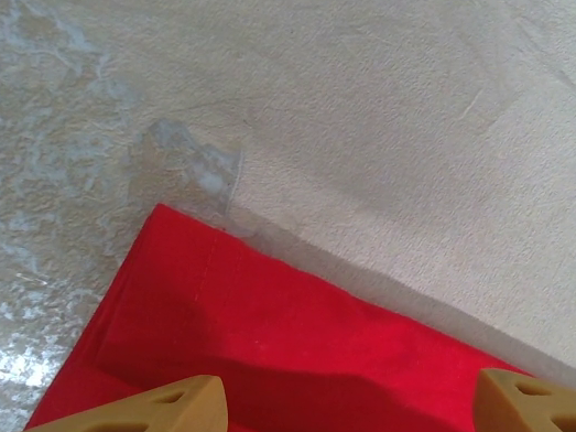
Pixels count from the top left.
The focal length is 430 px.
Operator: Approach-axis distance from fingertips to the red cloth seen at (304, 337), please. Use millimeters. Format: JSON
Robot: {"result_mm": 19}
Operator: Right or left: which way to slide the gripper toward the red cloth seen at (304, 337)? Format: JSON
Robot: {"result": "left"}
